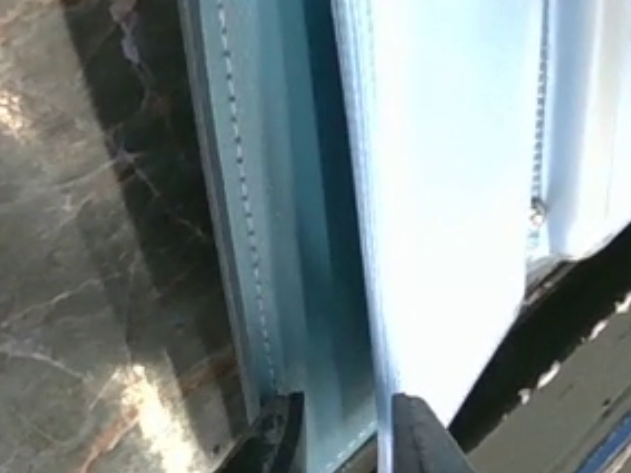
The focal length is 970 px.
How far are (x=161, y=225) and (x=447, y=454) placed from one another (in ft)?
0.17

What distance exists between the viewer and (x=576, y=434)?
27.4cm

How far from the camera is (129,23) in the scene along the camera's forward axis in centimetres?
11.9

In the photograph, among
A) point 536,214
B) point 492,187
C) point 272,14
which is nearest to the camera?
point 272,14

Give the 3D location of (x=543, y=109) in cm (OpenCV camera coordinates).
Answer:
(4.1, -2.3, 17.5)

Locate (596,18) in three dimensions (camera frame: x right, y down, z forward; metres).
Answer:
(0.048, -0.037, 0.166)

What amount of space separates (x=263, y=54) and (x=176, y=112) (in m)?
0.02

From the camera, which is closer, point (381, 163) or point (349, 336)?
point (381, 163)

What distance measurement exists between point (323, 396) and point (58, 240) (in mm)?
47

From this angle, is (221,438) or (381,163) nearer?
(381,163)

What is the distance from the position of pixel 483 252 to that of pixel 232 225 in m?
0.06

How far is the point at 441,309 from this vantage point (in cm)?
15.1

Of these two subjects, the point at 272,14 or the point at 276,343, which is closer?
the point at 272,14

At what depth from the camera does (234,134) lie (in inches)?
4.56

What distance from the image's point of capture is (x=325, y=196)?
0.430 feet

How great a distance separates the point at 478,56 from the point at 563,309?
129 mm

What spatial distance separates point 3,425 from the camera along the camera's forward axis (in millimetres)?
131

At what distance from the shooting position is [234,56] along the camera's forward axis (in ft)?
0.36

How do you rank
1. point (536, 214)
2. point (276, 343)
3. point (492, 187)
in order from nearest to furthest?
point (276, 343), point (492, 187), point (536, 214)

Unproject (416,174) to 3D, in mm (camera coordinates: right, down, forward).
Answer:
(14, -8, 130)

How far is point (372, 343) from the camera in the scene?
0.447 ft

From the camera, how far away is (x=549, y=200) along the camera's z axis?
0.19m
